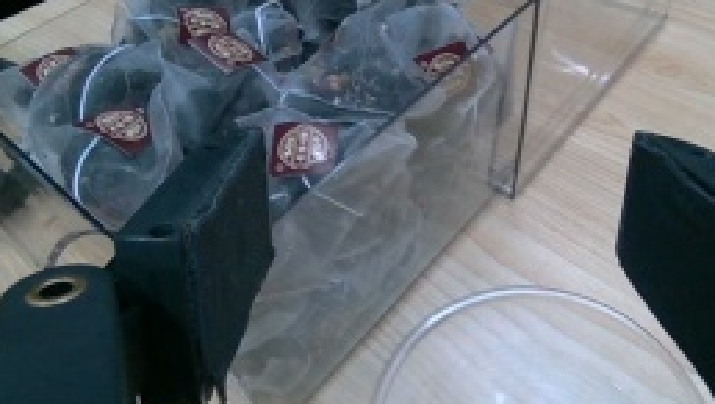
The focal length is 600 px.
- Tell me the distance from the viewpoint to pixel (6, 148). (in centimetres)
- Approximately 20.3 centimetres.
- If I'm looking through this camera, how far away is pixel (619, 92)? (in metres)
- Approximately 0.320 metres.
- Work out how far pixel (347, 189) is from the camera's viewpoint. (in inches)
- Approximately 7.1 inches.
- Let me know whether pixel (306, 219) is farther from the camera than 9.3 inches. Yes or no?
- No.
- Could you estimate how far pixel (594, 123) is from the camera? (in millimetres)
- Approximately 306 millimetres.
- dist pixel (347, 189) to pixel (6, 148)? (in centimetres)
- Approximately 11.5 centimetres.
